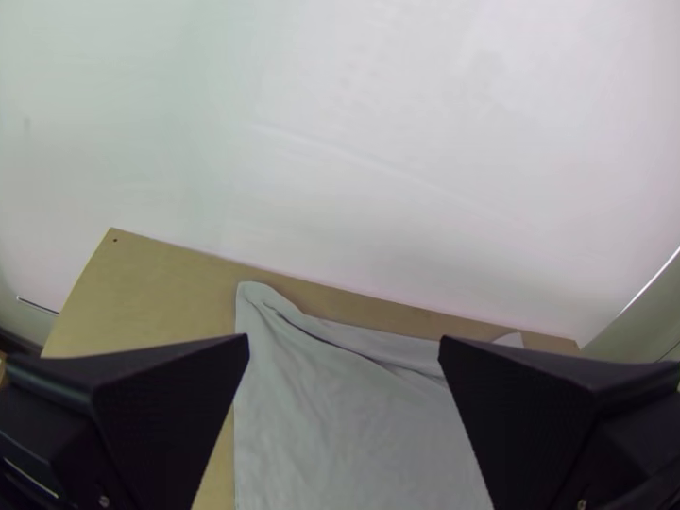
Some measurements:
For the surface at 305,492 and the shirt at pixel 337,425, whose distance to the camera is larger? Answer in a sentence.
The shirt at pixel 337,425 is farther.

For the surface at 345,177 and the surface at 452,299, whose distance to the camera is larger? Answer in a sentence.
The surface at 452,299 is farther.

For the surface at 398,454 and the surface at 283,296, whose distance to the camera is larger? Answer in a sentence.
The surface at 283,296 is farther.

